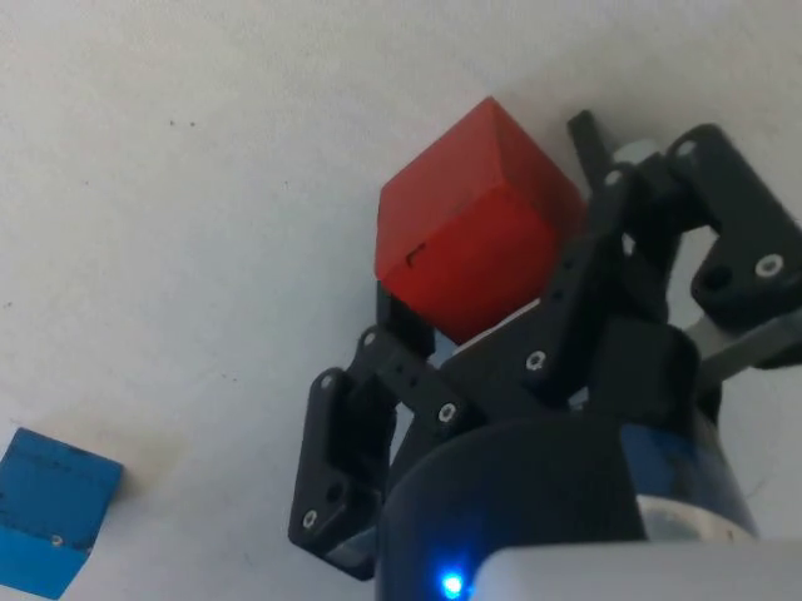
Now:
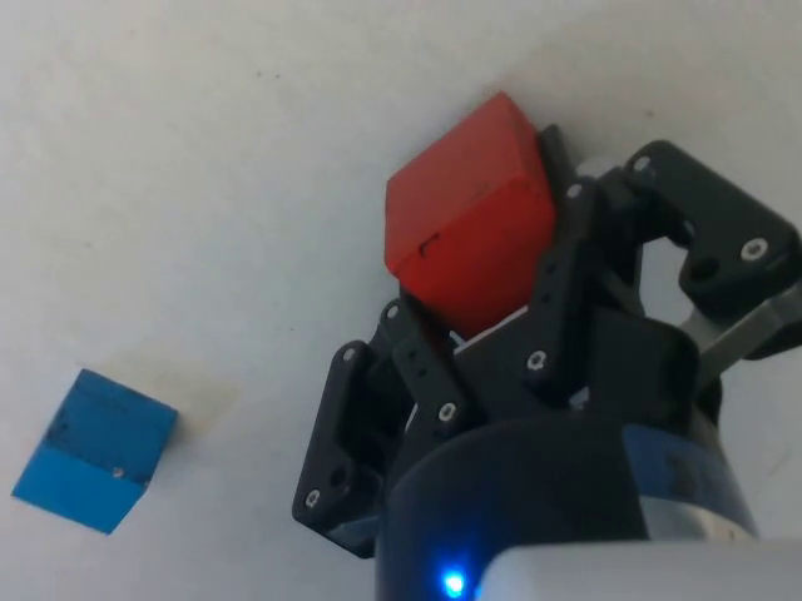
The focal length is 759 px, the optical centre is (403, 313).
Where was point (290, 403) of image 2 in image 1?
[242, 454]
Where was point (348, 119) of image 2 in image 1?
[280, 168]
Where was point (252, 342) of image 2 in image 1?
[197, 395]
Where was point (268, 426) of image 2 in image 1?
[222, 477]
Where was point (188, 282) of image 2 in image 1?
[122, 338]
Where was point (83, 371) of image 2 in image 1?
[19, 430]
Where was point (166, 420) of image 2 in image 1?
[111, 475]
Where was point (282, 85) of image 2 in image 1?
[205, 136]
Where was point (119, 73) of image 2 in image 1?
[26, 128]
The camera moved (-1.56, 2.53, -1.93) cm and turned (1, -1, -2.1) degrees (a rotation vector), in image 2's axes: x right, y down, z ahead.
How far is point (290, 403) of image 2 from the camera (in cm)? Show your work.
Match in image 1: (242, 454)
Lens distortion: small
Corrected for the turn = (242, 454) rotated by (-1, 1, 2.1) degrees = (250, 461)
Shift in y = 461 - 403 = 58 px
Pixels from centre = 461 - 313 = 148 px
Depth = (focal length * move down - pixels from centre * move ahead) / shift = (759 * 2.53 - 148 * (-1.93)) / 58 = (1920.27 - (-285.64)) / 58 = 2205.91 / 58 = 38.0 cm
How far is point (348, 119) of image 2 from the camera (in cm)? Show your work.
Match in image 1: (280, 168)
Lens distortion: small
Corrected for the turn = (280, 168) rotated by (-1, 1, 2.1) degrees = (299, 178)
Shift in y = 178 - 119 = 59 px
Pixels from centre = 178 - 313 = -135 px
Depth = (focal length * move down - pixels from centre * move ahead) / shift = (759 * 2.53 - (-135) * (-1.93)) / 59 = (1920.27 - 260.55) / 59 = 1659.72 / 59 = 28.1 cm
